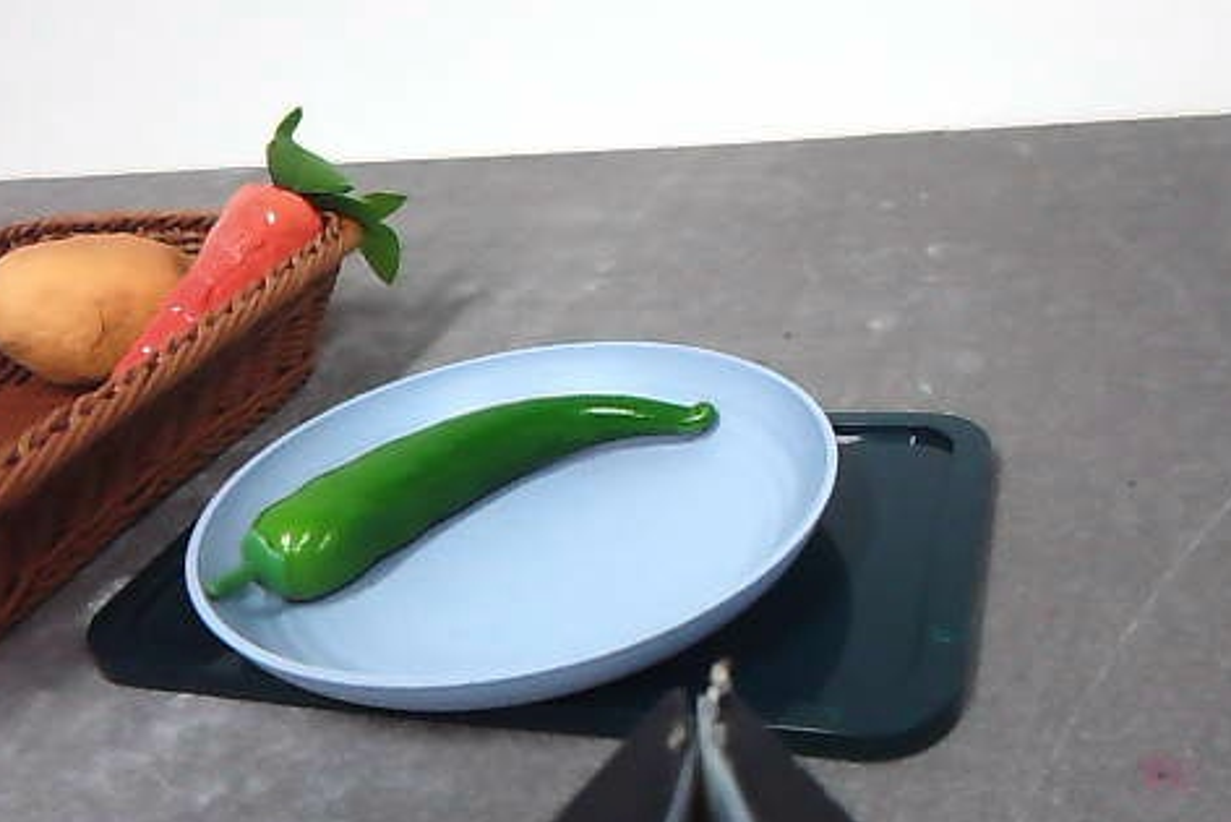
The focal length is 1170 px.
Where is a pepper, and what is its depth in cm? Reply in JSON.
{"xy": [374, 504], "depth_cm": 36.1}
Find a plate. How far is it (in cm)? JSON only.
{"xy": [582, 575], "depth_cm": 35.7}
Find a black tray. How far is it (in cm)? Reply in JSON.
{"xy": [854, 648], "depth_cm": 31.7}
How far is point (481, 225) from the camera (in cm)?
66.1
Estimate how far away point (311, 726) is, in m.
0.324
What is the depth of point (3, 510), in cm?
33.8
